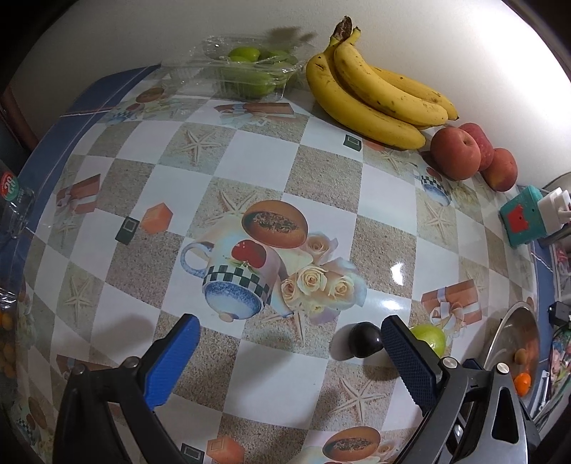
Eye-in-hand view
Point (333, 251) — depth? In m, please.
Close to 0.175 meters.
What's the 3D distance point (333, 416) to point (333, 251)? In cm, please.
Somewhere around 13.5 centimeters.
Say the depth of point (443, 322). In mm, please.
Its depth is about 167 millimeters.
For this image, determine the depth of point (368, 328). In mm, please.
Close to 142 millimeters.
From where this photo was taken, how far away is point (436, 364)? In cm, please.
Maybe 6.4 centimeters.
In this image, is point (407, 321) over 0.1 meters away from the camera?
yes
